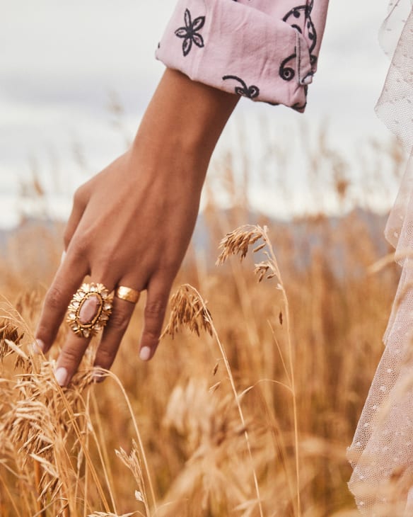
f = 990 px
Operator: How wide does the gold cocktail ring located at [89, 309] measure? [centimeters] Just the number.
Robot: 2.7
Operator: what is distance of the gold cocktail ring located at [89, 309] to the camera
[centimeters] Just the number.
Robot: 64.4
